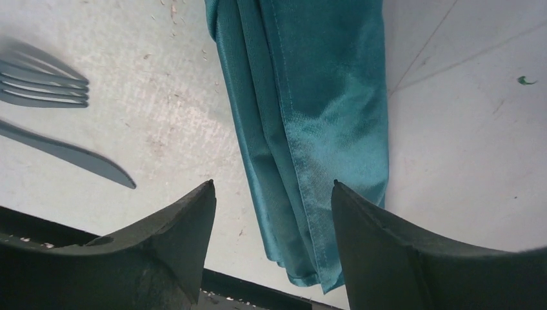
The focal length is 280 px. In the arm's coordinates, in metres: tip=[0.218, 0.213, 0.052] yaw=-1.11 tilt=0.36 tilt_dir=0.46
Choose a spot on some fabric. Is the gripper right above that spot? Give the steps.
Fabric: at (300, 48)
Where the gripper would land: (273, 163)
Offset right in the image ≈ 0.014 m
Offset up in the image ≈ 0.066 m
Image right, in the arm's axes = (cos(yaw), sin(yaw)) = (cos(-1.11), sin(-1.11)) = (0.445, -0.896)
Image up, in the arm's axes = (-sin(yaw), cos(yaw)) = (0.896, 0.445)
Move = offset right * image right + offset up * image up = 0.014 * (0.445, -0.896) + 0.066 * (0.896, 0.445) = (0.065, 0.017) m
New position = tip + move = (0.218, 0.213) + (0.065, 0.017) = (0.283, 0.230) m
Distance to move = sqrt(0.065^2 + 0.017^2) = 0.067 m
Lined up (within 0.02 m)? 0.067 >= 0.02, so no
